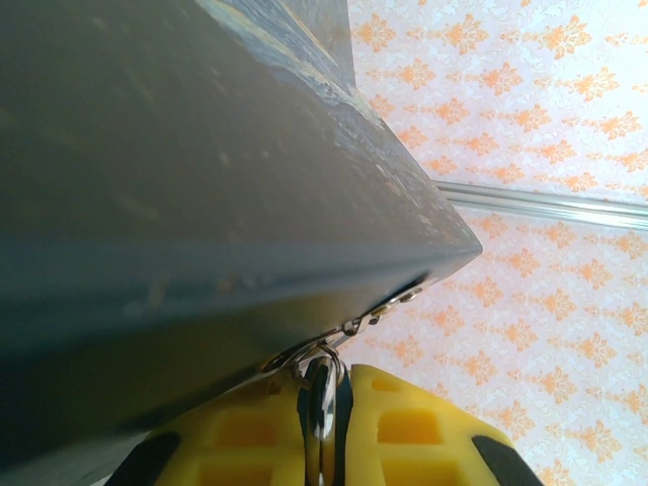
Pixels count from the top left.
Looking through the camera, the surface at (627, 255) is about 28.8 inches away.
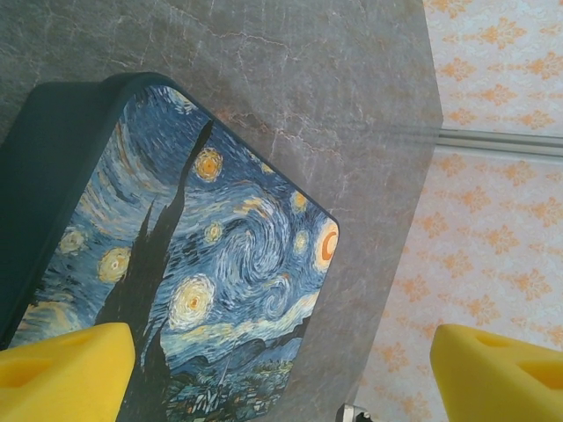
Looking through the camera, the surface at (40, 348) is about 2.9 inches away.
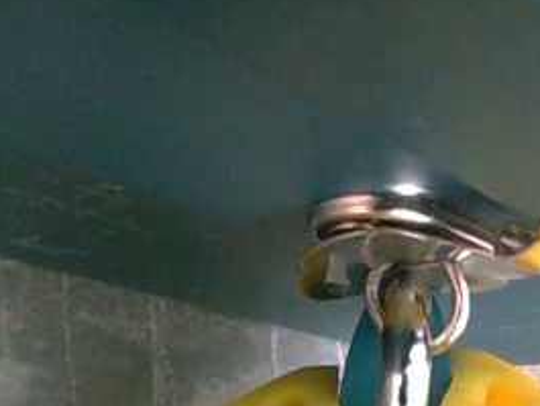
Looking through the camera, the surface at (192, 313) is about 4.3 inches away.
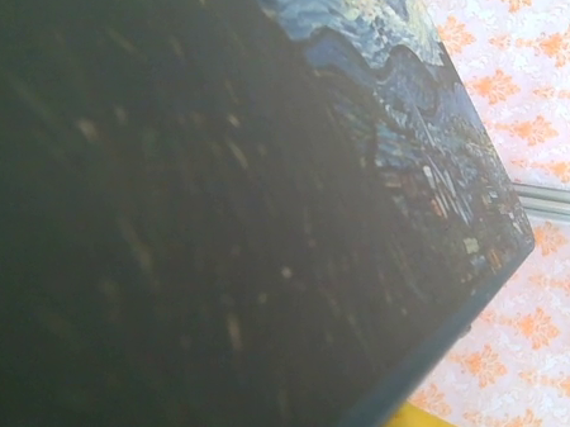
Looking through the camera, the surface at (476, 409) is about 25.1 inches away.
